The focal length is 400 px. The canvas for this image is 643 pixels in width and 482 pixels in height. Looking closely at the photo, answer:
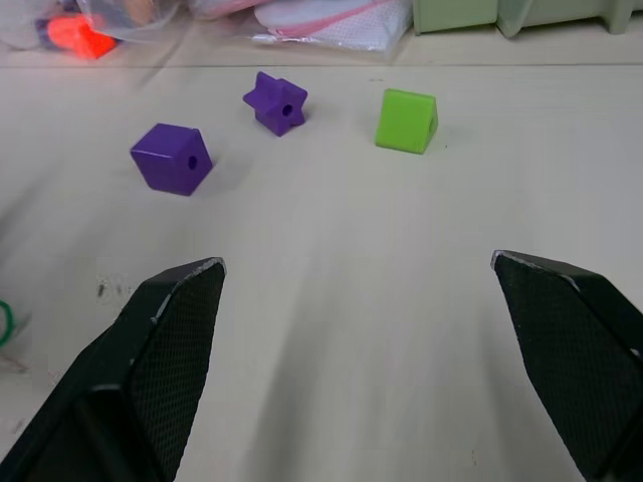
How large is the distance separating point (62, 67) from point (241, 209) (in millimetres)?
335

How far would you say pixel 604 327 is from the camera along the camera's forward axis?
63 millimetres

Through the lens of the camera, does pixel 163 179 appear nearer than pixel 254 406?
No

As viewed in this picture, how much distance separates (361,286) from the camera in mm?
170

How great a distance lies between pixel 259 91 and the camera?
25.6 centimetres

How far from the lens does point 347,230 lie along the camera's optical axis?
0.635ft

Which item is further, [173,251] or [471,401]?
[173,251]

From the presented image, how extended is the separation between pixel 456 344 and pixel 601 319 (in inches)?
3.36

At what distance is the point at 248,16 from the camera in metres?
0.41

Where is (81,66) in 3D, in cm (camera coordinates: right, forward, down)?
(-24.5, 39.8, -17.6)

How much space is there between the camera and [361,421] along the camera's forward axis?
133 millimetres

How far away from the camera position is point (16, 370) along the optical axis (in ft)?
0.54

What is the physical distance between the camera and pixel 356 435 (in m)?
0.13

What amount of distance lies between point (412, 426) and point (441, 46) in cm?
31.4

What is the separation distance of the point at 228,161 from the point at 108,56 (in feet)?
0.88

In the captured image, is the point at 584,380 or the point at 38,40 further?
the point at 38,40

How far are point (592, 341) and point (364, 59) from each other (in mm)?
316

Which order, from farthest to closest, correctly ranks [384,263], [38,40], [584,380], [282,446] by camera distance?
[38,40] > [384,263] > [282,446] > [584,380]

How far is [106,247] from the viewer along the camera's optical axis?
0.21 m

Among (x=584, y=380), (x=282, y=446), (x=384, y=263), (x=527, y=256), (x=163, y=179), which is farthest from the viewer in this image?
(x=163, y=179)

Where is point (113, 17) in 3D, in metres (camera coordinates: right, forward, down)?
(-0.208, 0.388, -0.221)

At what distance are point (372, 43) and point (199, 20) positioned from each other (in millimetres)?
218

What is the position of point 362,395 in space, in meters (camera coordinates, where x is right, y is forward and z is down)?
(0.015, 0.139, 0.056)
